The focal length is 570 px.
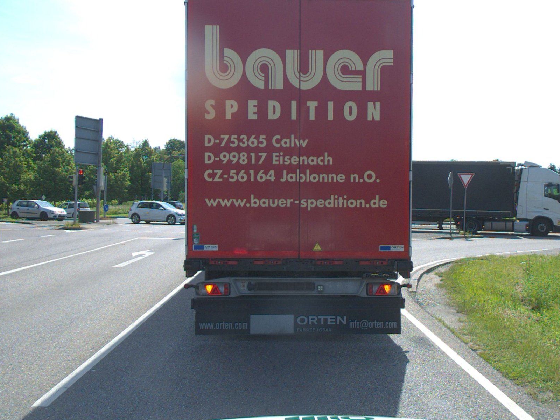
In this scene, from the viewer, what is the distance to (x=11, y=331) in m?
6.84

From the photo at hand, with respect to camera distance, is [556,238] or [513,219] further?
[513,219]

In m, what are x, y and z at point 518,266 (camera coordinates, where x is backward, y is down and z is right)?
(-15.87, 1.54, 6.79)

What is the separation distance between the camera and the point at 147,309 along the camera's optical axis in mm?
8228

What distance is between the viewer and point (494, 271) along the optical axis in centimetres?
1439

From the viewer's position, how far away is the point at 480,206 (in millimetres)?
31629

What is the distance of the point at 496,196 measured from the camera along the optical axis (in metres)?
31.5

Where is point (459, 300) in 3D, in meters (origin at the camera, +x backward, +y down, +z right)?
(-9.55, 1.47, 3.06)

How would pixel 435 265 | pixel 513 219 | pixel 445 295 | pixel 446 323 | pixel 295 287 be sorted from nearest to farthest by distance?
pixel 295 287, pixel 446 323, pixel 445 295, pixel 435 265, pixel 513 219

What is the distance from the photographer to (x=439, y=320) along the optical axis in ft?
25.2

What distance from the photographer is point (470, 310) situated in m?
8.61

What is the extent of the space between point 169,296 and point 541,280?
26.6 ft

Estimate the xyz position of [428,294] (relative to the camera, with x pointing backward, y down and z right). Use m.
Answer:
(-10.32, 1.49, 2.74)

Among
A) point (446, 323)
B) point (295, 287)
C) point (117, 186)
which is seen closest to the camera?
point (295, 287)

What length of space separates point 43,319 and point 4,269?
6.19 metres

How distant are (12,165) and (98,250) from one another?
208ft

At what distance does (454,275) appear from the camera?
12811 millimetres

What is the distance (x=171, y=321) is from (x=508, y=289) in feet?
25.9

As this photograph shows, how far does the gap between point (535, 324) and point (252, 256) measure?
13.3 feet

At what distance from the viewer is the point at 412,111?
6491 millimetres

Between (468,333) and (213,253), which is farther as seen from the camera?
(468,333)

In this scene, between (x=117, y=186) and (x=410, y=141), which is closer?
(x=410, y=141)

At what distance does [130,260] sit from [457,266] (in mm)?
8613
